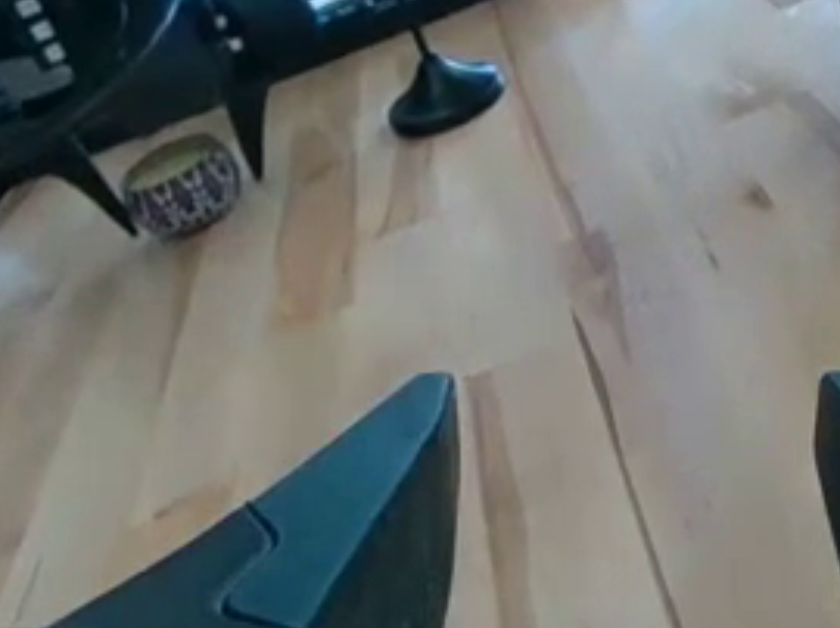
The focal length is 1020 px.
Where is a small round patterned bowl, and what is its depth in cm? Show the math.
Location: (185, 181)
Opposite edges: (130, 213), (233, 162)
Span in pixels = sqrt((233 - 130)**2 + (213 - 162)**2) = 115 px
Real span ~ 5.9 cm
Depth = focal length * real span / span in pixels = 1020 * 5.9 / 115 = 52.3 cm
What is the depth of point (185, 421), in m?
0.405
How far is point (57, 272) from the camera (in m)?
0.573
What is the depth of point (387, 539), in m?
0.074
